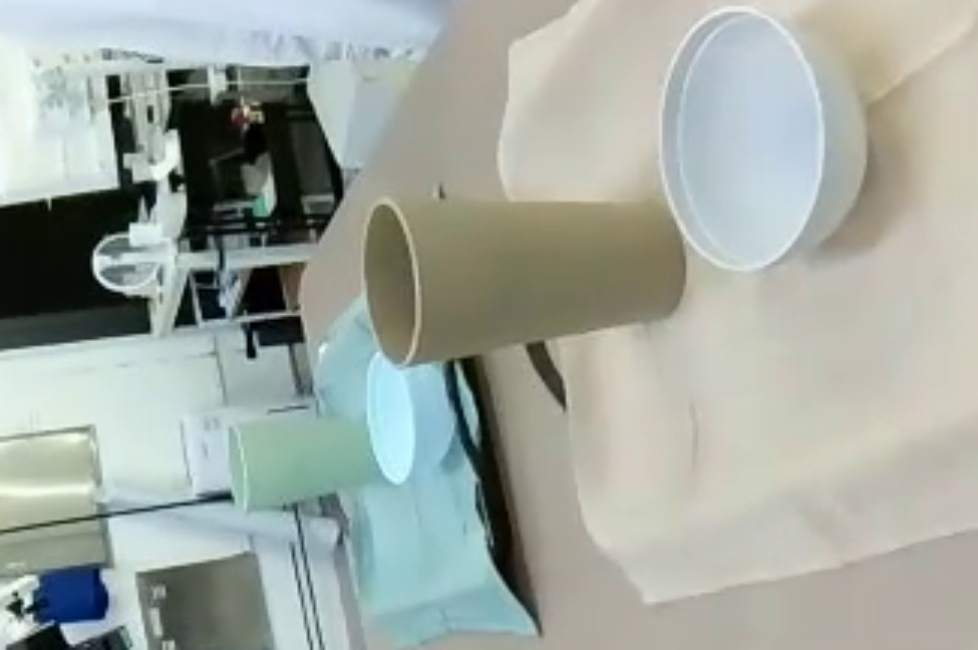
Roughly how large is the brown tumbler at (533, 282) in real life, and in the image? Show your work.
Physical size ≈ 17.3 cm
Edge pixels: (365, 282), (684, 282)
Apparent size = 684 − 365 = 319 px
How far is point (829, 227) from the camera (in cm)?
42.1
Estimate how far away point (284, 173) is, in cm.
351.0
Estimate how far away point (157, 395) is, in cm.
459.1
